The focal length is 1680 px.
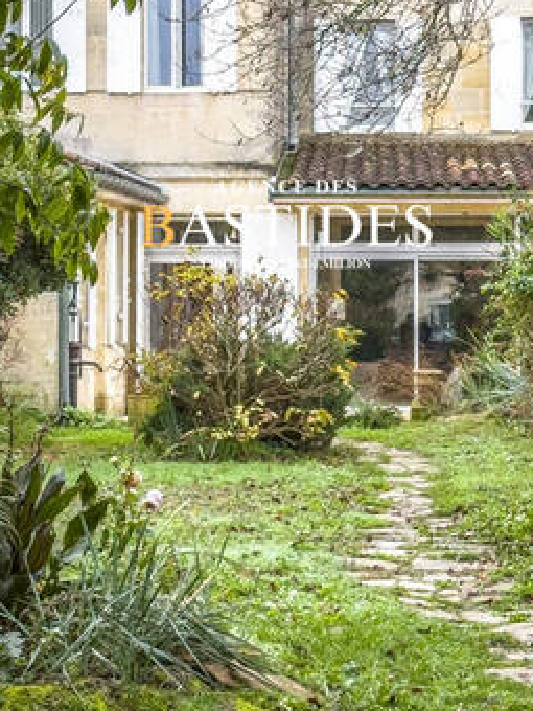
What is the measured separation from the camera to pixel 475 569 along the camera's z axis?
947cm

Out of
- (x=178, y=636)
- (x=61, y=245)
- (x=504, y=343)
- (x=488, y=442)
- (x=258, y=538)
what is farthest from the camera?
(x=504, y=343)

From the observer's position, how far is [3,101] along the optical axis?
2671 millimetres

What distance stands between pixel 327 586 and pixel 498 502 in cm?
330

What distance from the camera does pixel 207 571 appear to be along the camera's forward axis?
22.2ft

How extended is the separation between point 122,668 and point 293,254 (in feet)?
50.8

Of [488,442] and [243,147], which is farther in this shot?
[243,147]

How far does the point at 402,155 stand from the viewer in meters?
21.3

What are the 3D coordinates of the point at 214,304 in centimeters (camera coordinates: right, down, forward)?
(-46, -46, 1497)

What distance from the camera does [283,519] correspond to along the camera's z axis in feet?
36.1

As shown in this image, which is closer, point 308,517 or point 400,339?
point 308,517

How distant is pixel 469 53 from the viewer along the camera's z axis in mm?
21443

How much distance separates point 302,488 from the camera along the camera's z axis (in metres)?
12.7

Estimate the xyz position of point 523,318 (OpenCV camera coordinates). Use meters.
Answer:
(1.72, -0.25, 11.23)

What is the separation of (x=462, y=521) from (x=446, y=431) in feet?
20.2

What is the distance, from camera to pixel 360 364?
21.7 m

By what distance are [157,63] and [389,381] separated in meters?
5.00

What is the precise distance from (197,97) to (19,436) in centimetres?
757

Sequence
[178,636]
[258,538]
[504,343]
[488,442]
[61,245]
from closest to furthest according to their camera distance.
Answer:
[61,245] < [178,636] < [258,538] < [488,442] < [504,343]

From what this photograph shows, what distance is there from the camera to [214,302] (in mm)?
14977

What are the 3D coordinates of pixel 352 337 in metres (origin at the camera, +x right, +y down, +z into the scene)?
(0.82, -0.17, 16.13)

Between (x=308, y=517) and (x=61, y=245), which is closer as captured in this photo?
(x=61, y=245)

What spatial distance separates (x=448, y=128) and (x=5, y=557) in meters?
16.1
